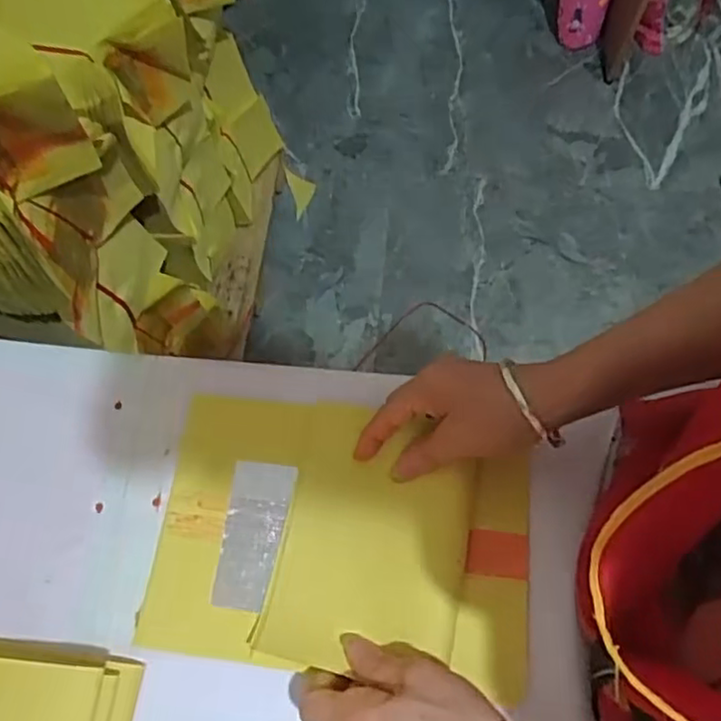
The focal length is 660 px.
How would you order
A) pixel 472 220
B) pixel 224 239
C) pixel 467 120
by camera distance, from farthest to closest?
pixel 467 120 > pixel 472 220 > pixel 224 239

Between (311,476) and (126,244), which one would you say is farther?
(126,244)

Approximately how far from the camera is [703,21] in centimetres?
179.7

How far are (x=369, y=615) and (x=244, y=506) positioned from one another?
0.337 feet

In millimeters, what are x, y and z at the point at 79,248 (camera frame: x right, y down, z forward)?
(-333, -132, 760)

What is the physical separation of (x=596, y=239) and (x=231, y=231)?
85.9cm

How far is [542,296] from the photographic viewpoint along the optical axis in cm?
152.3

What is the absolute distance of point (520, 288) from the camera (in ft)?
5.01

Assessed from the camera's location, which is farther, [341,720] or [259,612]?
[259,612]

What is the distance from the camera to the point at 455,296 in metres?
1.52

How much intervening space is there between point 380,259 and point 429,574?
3.976 feet

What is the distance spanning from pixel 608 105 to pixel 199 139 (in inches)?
48.86

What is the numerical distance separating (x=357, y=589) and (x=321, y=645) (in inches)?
1.46

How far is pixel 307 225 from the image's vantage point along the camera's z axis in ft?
5.09

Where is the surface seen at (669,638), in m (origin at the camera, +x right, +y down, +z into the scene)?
(0.132, 0.119, 0.294)

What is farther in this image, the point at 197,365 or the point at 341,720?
the point at 197,365

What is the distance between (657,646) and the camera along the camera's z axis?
0.986ft

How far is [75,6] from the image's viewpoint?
0.83 meters

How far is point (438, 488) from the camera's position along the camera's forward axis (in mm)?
414

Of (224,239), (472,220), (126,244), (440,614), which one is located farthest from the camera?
(472,220)

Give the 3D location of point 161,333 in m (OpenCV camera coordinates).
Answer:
(-0.324, -0.045, 1.060)

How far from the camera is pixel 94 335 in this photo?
30.76 inches

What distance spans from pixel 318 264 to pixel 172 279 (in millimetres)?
570
